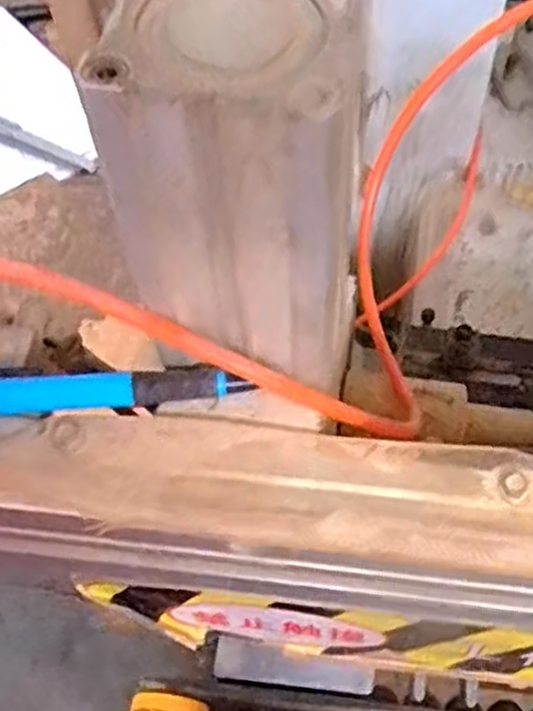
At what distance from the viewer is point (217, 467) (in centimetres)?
28.1

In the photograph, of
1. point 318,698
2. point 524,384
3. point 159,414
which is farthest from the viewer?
point 524,384

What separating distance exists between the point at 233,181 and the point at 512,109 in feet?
2.465

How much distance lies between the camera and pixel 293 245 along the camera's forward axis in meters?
0.242

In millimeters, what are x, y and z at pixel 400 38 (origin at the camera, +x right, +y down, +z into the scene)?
(121, -277, 744)

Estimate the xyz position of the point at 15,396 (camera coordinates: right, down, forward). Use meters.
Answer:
(-0.087, 0.015, 0.291)

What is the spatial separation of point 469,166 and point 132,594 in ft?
2.060

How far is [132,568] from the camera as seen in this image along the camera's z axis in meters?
0.329

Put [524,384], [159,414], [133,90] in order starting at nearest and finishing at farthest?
[133,90] < [159,414] < [524,384]

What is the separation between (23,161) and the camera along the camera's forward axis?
1234 mm

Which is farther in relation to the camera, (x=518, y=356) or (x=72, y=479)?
(x=518, y=356)

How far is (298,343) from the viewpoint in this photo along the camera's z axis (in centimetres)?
27.8

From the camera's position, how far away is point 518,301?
0.766 metres

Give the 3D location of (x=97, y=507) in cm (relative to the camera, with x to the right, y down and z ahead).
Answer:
(-5.7, 5.2, 27.4)

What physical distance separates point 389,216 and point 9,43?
2.443 ft

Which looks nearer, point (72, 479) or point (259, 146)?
point (259, 146)

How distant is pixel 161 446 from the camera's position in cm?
28.6

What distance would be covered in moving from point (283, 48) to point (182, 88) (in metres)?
0.031

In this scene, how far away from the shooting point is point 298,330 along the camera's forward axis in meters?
0.273

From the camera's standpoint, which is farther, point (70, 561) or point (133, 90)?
point (70, 561)

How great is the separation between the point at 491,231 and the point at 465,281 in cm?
7.9

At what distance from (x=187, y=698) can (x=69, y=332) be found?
0.837 feet

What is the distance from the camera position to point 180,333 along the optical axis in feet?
0.910
